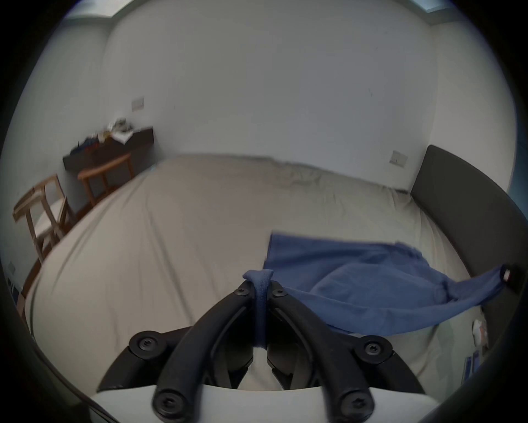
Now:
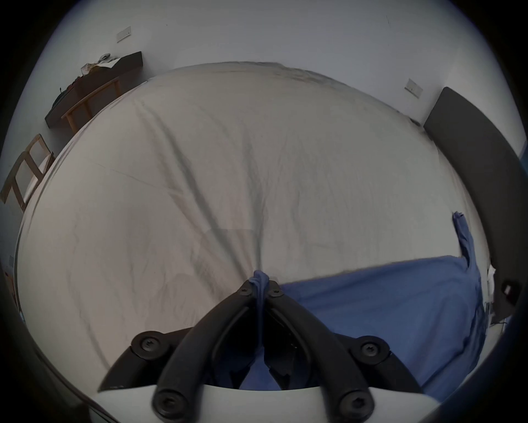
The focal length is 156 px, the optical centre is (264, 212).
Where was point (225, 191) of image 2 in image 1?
hidden
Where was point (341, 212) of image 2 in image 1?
hidden
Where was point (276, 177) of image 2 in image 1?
hidden
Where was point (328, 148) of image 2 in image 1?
hidden
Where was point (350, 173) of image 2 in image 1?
hidden
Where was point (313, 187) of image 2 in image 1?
hidden
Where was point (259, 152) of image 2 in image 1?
hidden
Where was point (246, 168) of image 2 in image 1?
hidden
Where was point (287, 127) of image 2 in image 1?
hidden
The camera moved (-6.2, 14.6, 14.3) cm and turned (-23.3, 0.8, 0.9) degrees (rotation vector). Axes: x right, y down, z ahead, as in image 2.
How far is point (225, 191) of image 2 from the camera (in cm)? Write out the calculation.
Match in image 1: hidden, so can't triangulate
Estimated depth: about 15.0 cm
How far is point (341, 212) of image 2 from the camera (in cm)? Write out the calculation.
Match in image 1: hidden, so can't triangulate
Estimated depth: about 15.2 cm
